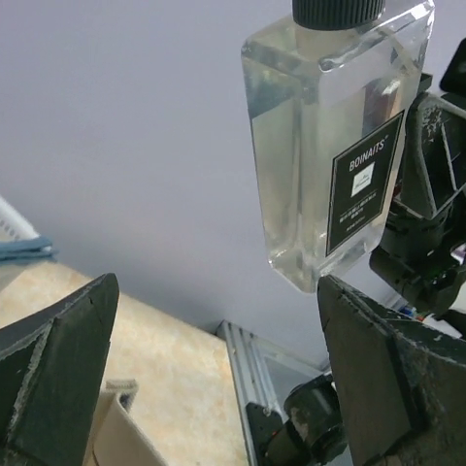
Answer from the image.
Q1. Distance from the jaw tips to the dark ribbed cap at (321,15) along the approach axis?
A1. 82 mm

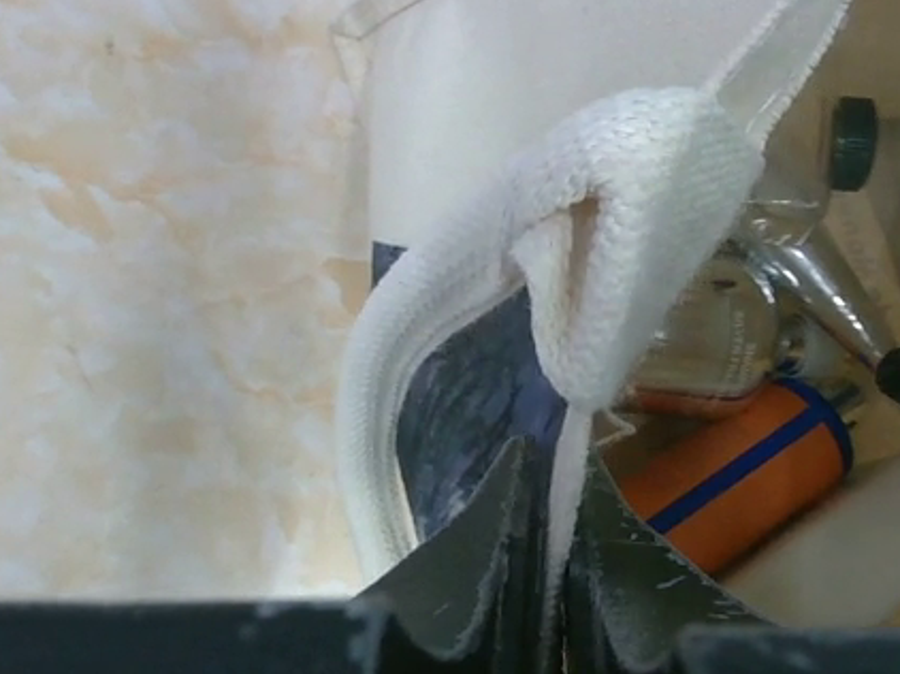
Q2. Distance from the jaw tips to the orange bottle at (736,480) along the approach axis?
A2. 102 mm

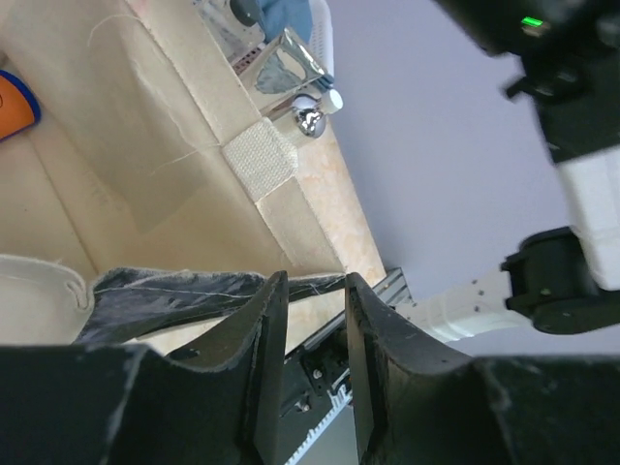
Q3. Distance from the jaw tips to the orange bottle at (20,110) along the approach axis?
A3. 235 mm

